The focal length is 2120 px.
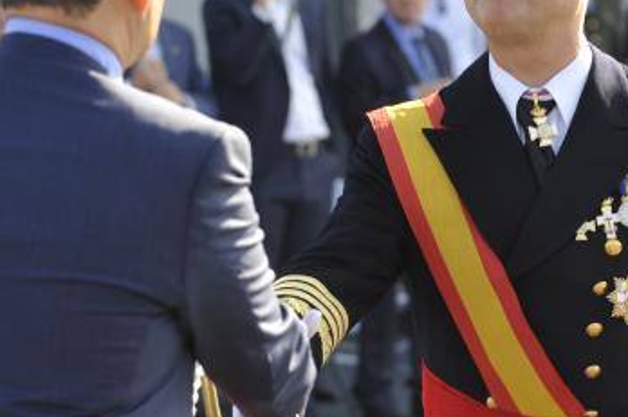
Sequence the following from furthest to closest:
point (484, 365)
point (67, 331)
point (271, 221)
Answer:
1. point (271, 221)
2. point (484, 365)
3. point (67, 331)

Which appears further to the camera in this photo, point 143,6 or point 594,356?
point 594,356

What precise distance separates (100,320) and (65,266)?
0.28 feet

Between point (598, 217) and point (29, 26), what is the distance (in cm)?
118

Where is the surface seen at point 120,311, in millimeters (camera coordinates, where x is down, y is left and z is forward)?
(137, 258, 2824)

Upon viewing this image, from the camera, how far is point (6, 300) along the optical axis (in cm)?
281

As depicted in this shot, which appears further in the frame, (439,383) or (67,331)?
(439,383)

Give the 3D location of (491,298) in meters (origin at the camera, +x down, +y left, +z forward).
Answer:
(0.15, -0.31, 3.64)

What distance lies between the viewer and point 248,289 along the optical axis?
9.49ft

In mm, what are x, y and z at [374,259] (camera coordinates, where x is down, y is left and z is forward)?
(90, -108, 3795)

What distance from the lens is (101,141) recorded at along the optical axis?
2.86 m

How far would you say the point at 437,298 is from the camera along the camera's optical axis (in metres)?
3.75

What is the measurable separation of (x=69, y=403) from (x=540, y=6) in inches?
52.1

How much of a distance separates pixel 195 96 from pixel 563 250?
6130 mm

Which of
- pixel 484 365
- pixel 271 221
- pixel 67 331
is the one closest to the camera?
pixel 67 331

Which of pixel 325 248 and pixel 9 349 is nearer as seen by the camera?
pixel 9 349

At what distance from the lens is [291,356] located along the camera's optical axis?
3.04 meters

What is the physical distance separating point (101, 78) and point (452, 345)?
3.43 feet

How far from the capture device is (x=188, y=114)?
2.96m

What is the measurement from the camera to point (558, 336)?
3657 millimetres

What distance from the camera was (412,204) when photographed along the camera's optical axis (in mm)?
3758

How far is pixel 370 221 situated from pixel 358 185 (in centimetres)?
9

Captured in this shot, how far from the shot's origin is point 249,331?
2906 mm
